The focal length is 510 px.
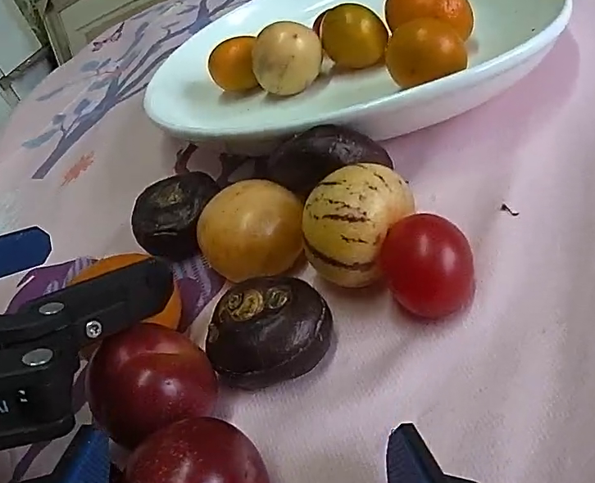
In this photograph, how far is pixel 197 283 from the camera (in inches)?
8.02

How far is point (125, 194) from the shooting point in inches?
11.04

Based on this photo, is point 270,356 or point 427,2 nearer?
point 270,356

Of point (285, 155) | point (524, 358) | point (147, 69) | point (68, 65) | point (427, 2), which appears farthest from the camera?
point (68, 65)

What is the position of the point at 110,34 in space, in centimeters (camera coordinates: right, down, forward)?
(-26.6, -31.3, 66.6)

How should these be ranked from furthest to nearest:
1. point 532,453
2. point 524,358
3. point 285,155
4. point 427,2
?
point 427,2 > point 285,155 > point 524,358 > point 532,453

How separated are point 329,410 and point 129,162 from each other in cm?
22.8

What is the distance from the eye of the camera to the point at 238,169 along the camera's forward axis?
0.826 ft

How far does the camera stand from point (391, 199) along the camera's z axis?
0.504 feet

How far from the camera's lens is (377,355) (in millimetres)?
150

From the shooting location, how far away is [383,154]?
7.38 inches

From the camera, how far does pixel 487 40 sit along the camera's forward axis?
0.257 metres

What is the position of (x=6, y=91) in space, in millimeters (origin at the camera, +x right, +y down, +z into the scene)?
(-877, -493, 1324)

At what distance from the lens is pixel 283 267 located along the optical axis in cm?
18.2

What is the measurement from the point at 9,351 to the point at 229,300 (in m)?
0.076

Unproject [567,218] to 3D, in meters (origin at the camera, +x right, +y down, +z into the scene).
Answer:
(0.095, -0.011, 0.159)

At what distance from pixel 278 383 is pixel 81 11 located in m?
1.499

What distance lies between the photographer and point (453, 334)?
14.6cm

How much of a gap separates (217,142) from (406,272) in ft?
0.367

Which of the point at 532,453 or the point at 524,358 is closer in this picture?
the point at 532,453

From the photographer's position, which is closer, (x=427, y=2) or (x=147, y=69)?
(x=427, y=2)

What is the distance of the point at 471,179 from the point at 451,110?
0.030m

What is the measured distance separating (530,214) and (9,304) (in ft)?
0.863
